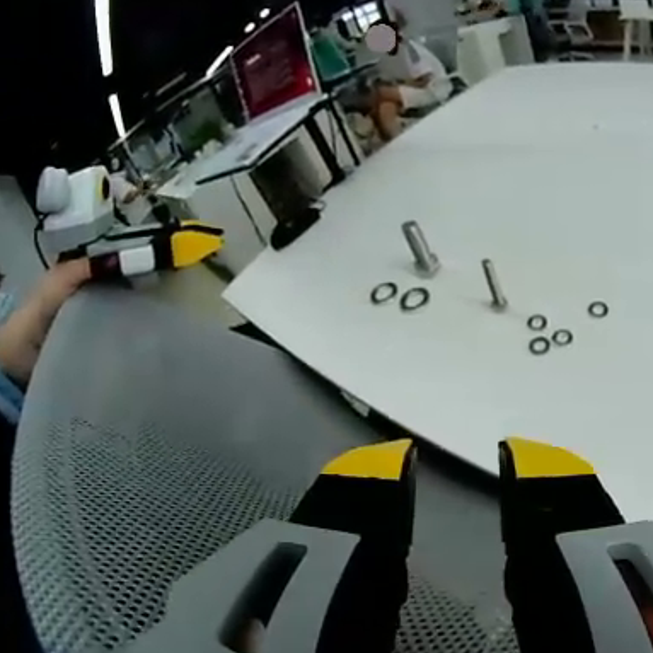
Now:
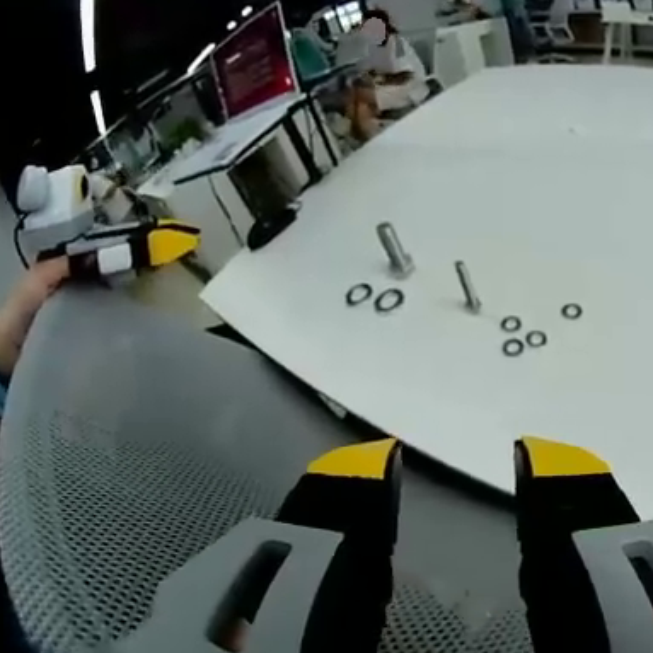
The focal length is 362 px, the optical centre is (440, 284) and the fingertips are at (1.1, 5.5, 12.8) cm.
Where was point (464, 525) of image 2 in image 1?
[487, 525]
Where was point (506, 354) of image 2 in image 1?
[532, 352]
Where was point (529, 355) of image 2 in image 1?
[554, 353]
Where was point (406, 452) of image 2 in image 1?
[427, 452]
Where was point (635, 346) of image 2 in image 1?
out of view
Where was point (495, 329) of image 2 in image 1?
[521, 328]
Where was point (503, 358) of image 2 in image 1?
[529, 357]
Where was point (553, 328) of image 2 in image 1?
[579, 326]
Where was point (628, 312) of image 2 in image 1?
[652, 310]
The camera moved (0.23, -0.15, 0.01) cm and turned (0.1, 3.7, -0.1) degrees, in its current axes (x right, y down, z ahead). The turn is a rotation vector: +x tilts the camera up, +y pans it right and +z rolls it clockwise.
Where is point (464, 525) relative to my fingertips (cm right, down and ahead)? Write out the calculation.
Match in image 1: (487, 525)
Lens distortion: too large to triangulate
Depth by eye ≈ 21.8 cm
Right of the camera ≈ 1.7 cm
Down from the camera ≈ 17.4 cm
From the fingertips = (right, down, depth) - fingertips = (1.7, 17.4, 21.8) - (1.1, 5.5, 12.8) = (0.6, 11.9, 9.0) cm
Would closing now pinch that exact spot? no
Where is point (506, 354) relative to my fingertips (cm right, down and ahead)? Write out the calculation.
Match in image 1: (532, 352)
Lens distortion: small
Corrected for the turn = (532, 352) rotated by (-0.1, -3.7, 0.1) degrees = (507, 352)
Shift in y = 352 - 354 = -2 px, too small to triangulate
Depth by eye ≈ 31.6 cm
Right of the camera ≈ 5.9 cm
Down from the camera ≈ 6.2 cm
From the fingertips = (right, down, depth) - fingertips = (5.9, 6.2, 31.6) - (1.1, 5.5, 12.8) = (4.8, 0.7, 18.8) cm
Would closing now pinch that exact spot? no
